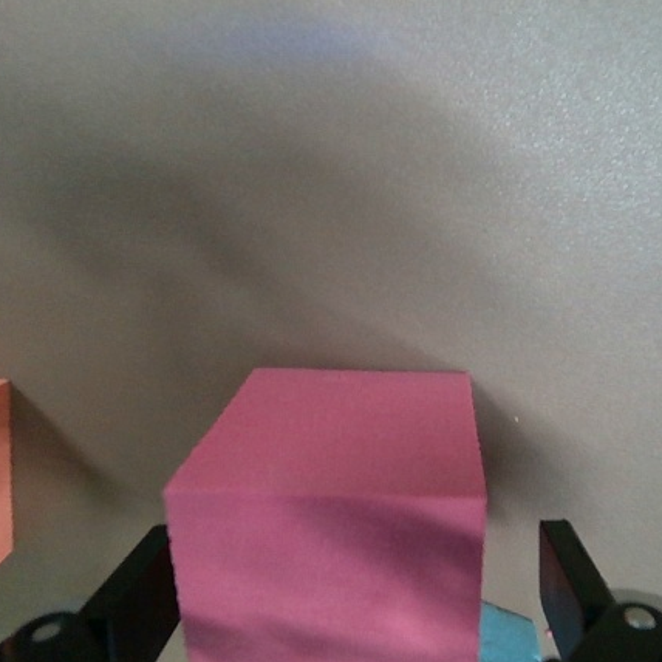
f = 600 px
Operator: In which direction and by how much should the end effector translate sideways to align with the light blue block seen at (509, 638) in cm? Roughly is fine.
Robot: Right 4 centimeters.
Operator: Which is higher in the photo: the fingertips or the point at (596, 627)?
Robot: The fingertips.
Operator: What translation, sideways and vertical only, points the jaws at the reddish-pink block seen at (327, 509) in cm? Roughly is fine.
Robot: Left 0 centimeters, up 3 centimeters.
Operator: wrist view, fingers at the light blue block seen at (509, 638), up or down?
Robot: Down.
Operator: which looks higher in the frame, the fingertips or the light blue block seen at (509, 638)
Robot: The fingertips.
